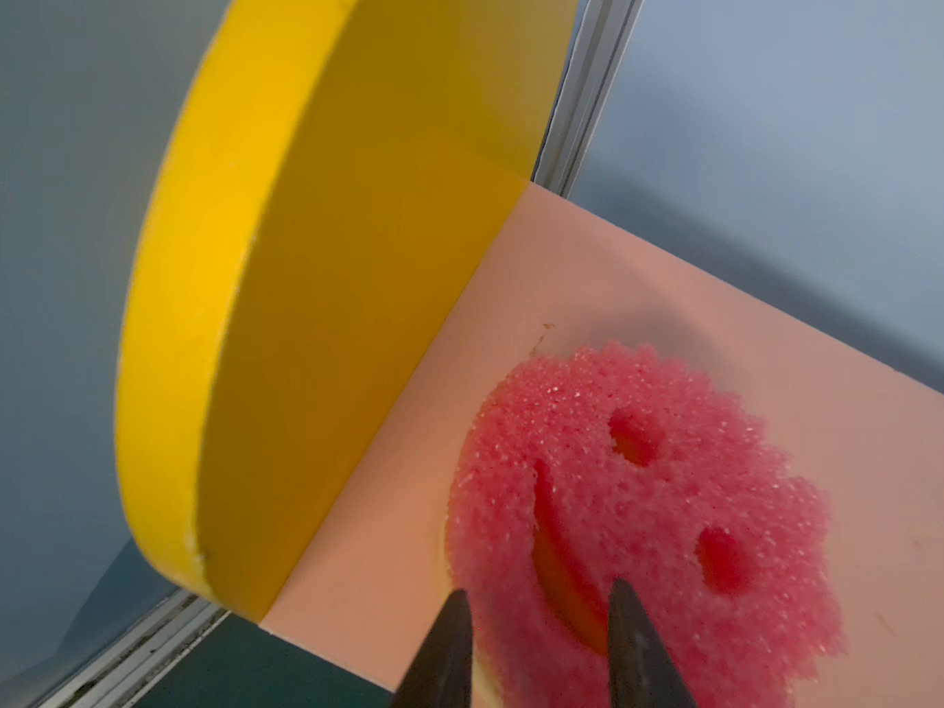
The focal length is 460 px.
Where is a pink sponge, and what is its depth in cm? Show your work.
Pixel: (623, 475)
Endpoints: (447, 525), (826, 525)
Size in the image = 826 - 447 = 379 px
Physical size ≈ 10.5 cm
Distance from the camera = focal length · physical size / size in the image = 460 · 10.5 / 379 = 12.7 cm
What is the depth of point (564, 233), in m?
0.223
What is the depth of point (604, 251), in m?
0.224
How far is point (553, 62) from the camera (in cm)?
16.2
